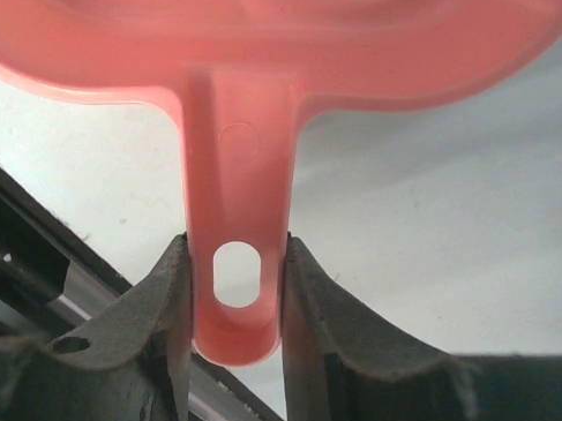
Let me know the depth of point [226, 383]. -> 12.5 in
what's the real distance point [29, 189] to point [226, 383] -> 7.7 in
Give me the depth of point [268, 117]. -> 4.5 in
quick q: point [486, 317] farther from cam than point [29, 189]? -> Yes
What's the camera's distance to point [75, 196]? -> 6.9 in
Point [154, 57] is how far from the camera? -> 4.5 in
